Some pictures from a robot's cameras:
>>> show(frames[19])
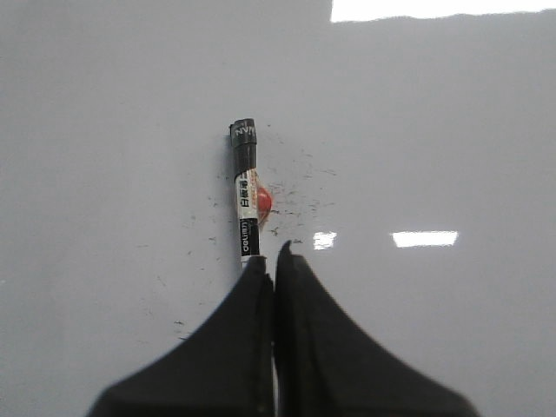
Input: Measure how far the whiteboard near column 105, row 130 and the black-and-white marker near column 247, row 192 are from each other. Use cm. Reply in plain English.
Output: About 13.9 cm.
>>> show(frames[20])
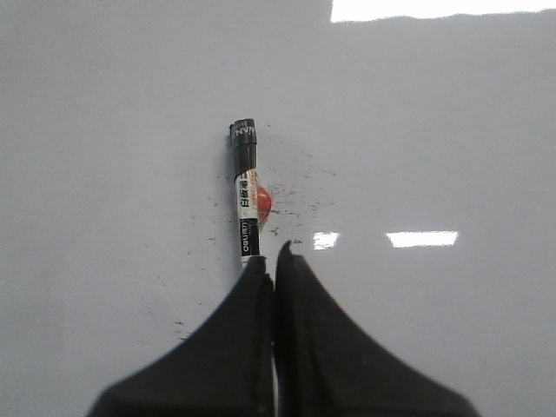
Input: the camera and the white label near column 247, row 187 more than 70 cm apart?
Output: No
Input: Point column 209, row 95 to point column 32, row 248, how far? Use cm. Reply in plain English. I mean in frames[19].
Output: About 19.0 cm apart.
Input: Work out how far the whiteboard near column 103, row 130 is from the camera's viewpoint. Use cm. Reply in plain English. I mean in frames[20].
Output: That's 36.2 cm.
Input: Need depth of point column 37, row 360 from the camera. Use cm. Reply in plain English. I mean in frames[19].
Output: Looks like 33.0 cm.
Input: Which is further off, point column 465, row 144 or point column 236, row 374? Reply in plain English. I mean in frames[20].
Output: Point column 465, row 144, by depth.
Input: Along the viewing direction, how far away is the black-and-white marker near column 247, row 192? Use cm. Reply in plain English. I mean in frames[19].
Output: Roughly 32.5 cm from the viewpoint.
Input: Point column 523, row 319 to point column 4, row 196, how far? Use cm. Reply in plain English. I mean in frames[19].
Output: ~42.6 cm
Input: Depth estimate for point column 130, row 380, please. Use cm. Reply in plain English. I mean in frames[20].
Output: Looks like 6.1 cm.
